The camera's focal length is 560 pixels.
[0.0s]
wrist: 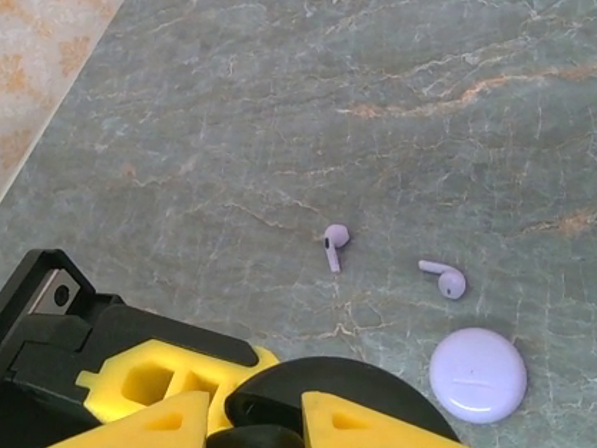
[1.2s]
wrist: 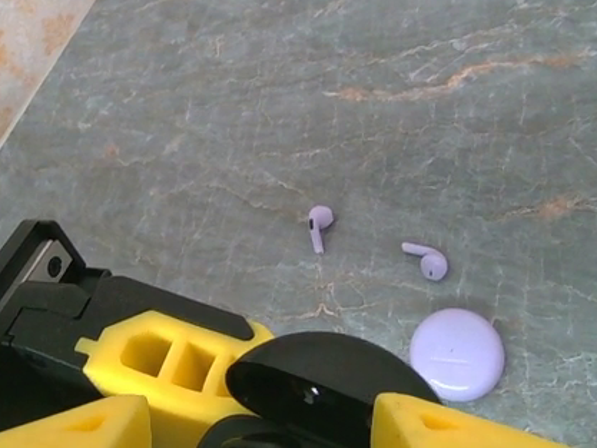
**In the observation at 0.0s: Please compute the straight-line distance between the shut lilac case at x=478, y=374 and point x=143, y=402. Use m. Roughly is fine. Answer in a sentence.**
Point x=143, y=402 lies at a distance from the shut lilac case at x=478, y=374 of about 0.22 meters.

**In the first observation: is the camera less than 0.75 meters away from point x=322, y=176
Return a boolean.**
true

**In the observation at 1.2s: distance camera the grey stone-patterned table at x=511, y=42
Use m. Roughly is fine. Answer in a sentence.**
As far as I can tell, the grey stone-patterned table at x=511, y=42 is 0.38 meters from the camera.

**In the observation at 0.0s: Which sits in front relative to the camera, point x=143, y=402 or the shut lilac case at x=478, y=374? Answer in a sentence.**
Between the shut lilac case at x=478, y=374 and point x=143, y=402, the nearer to the camera turns out to be point x=143, y=402.

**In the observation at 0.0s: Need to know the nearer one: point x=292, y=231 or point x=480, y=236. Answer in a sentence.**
Comparing point x=292, y=231 and point x=480, y=236, the smaller distance from the camera belongs to point x=480, y=236.

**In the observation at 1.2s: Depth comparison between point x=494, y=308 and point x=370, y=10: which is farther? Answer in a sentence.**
For point x=494, y=308 versus point x=370, y=10, the deeper object is point x=370, y=10.

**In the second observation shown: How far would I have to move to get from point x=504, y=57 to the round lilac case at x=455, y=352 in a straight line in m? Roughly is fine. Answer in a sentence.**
The distance from point x=504, y=57 to the round lilac case at x=455, y=352 is 0.20 meters.

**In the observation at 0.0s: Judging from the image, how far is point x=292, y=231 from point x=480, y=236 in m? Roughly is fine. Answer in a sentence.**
The actual distance between point x=292, y=231 and point x=480, y=236 is close to 0.13 meters.

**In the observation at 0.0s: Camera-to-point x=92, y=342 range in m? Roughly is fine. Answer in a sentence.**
The distance between the lens and point x=92, y=342 is 0.13 meters.

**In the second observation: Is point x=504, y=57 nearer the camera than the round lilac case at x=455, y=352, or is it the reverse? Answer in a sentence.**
In the depth comparison of point x=504, y=57 and the round lilac case at x=455, y=352, the closer one is the round lilac case at x=455, y=352.

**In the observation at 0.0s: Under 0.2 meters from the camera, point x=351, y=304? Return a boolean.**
false

